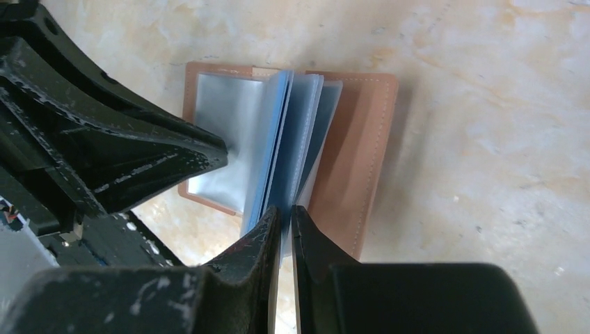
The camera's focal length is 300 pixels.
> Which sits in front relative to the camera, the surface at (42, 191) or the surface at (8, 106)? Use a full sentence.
Between the surface at (42, 191) and the surface at (8, 106), the one more in the foreground is the surface at (8, 106).
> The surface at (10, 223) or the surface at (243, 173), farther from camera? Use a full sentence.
Of the surface at (10, 223) and the surface at (243, 173), the one sitting further away is the surface at (10, 223).
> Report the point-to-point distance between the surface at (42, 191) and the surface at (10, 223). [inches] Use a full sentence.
The real-world distance between the surface at (42, 191) and the surface at (10, 223) is approximately 13.1 inches.
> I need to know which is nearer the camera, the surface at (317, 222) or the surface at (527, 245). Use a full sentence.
Comparing the surface at (317, 222) with the surface at (527, 245), the nearer to the camera is the surface at (527, 245).
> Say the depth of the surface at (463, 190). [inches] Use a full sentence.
The distance from the camera to the surface at (463, 190) is 6.0 inches.
